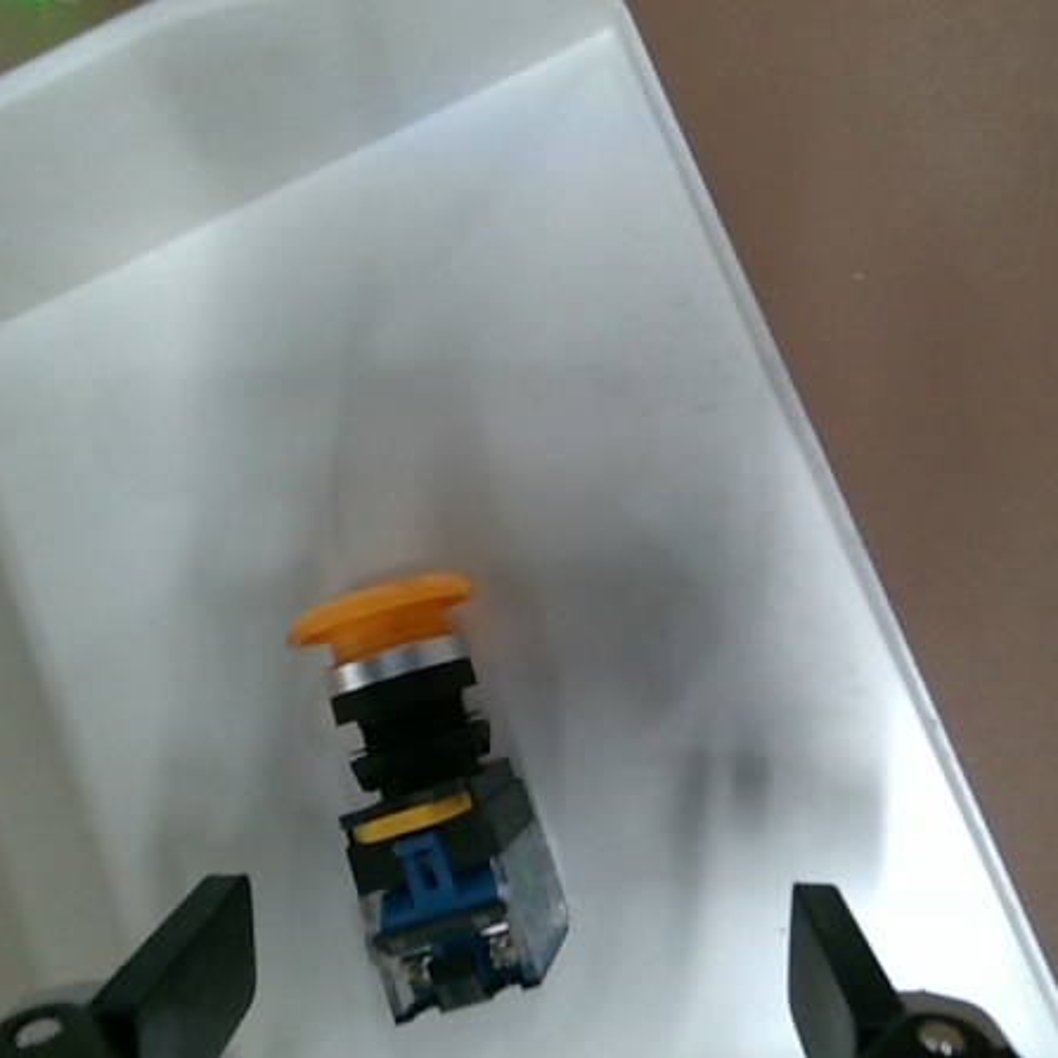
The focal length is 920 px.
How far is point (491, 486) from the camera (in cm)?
20.6
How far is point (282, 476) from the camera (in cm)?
21.4
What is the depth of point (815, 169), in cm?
40.5
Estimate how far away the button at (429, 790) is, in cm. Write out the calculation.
Physical size ~ 8.1 cm
Endpoints: (373, 587), (487, 1000)
Apparent size = sqrt((487 - 373)**2 + (1000 - 587)**2) = 428 px
Depth = focal length * physical size / apparent size = 920 * 8.1 / 428 = 17.4 cm
